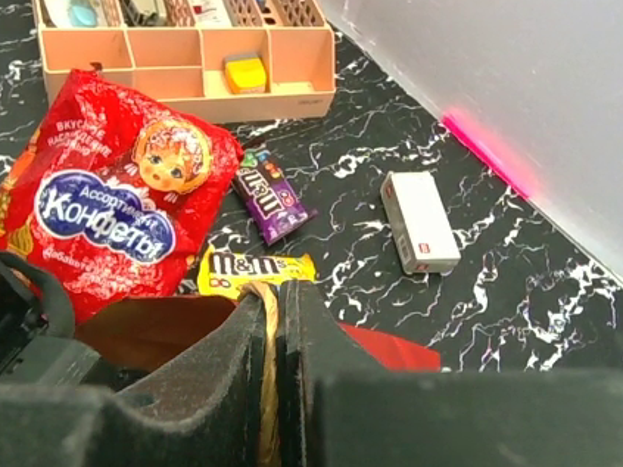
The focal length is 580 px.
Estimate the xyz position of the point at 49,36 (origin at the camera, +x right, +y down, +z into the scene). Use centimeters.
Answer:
(-26.0, -19.6, 56.7)

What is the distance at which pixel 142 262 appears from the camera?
48.8 centimetres

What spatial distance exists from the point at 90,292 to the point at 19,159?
13.9 centimetres

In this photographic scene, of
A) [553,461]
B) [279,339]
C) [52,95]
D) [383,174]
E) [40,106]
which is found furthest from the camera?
[383,174]

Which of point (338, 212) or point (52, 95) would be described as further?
point (338, 212)

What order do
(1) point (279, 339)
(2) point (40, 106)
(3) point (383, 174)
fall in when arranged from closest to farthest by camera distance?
(1) point (279, 339) < (2) point (40, 106) < (3) point (383, 174)

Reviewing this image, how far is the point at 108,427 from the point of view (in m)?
0.040

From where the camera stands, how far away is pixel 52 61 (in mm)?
577

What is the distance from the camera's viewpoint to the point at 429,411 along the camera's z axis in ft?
0.112

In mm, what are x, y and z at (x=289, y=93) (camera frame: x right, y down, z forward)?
(-26, -165, 679)

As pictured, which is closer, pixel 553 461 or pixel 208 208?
pixel 553 461

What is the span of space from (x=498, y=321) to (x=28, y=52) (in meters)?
0.613

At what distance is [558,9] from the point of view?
64.3 centimetres

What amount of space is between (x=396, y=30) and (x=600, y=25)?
271 millimetres

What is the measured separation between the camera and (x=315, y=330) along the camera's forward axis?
0.109 meters

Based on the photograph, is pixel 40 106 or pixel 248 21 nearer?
pixel 40 106

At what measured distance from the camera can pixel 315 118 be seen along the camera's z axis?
2.388 ft

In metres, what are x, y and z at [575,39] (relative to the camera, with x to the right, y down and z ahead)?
(0.297, -0.219, 0.645)

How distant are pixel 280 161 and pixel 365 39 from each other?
284 millimetres

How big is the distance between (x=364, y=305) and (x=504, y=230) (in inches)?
8.95

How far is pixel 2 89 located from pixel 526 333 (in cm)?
62.9

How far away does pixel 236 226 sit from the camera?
60.6cm

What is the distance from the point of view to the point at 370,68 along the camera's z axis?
0.814 metres
